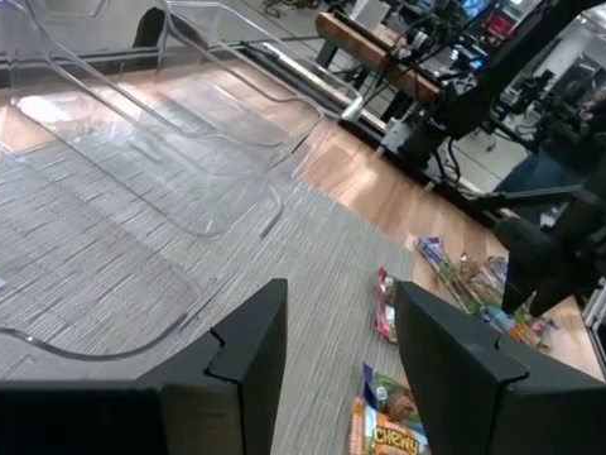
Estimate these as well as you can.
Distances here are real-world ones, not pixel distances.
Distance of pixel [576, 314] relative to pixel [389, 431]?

49.4 cm

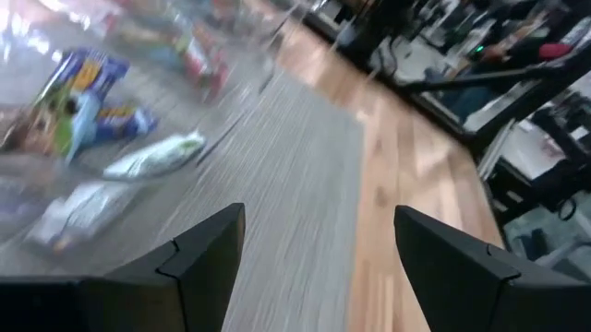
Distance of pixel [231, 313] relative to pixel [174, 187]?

10.3 cm

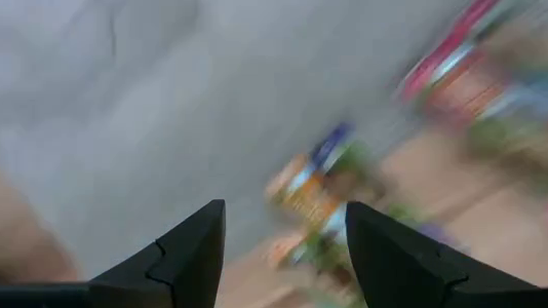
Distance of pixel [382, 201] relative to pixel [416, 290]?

16.2 cm

